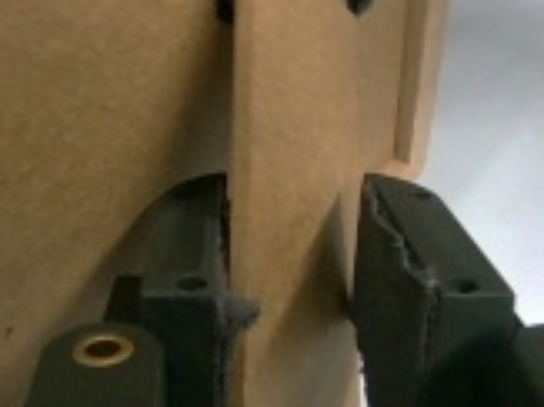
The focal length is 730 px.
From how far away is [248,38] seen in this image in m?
0.083

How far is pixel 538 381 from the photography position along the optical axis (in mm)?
64

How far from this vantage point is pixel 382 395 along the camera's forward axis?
0.088m

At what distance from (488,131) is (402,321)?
13.2 centimetres

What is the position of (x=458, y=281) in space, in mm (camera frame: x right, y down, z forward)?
(19, 8, 75)

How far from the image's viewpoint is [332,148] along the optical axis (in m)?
0.103

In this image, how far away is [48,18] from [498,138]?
14.8cm

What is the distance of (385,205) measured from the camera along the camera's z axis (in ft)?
0.303

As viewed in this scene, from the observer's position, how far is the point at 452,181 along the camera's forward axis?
0.188 meters

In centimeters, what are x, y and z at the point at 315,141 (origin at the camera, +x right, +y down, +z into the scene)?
(0.6, -0.8, 9.7)

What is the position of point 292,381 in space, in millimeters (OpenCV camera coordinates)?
(2, 22, 88)

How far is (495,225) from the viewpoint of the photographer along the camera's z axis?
184 millimetres

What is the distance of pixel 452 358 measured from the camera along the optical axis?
74 millimetres

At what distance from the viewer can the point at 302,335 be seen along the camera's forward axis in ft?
0.300

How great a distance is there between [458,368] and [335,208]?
0.112 feet
